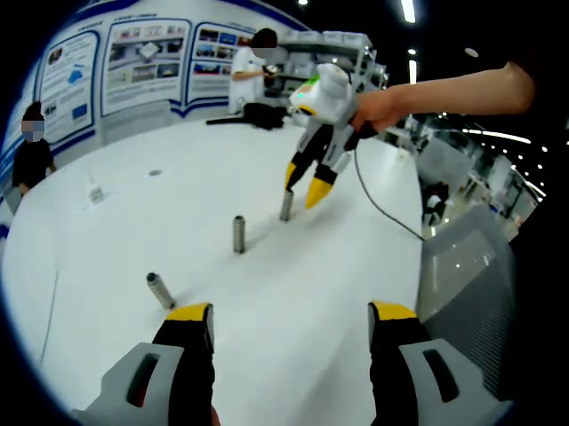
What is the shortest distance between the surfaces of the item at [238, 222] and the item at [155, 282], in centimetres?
10.5
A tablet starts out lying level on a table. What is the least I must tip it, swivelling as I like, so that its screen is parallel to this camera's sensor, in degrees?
54
